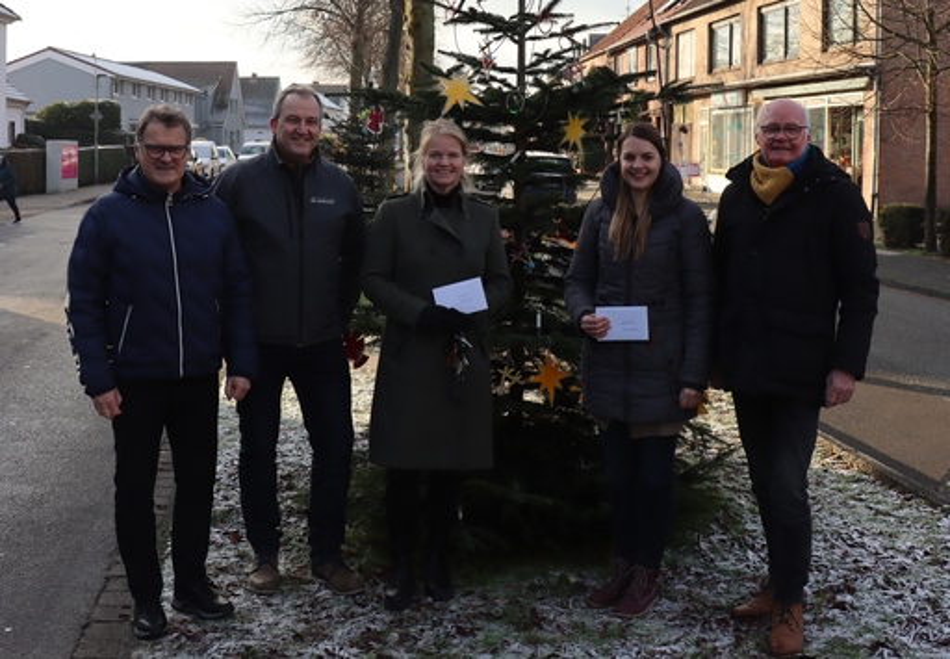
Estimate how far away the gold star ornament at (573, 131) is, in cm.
523.4
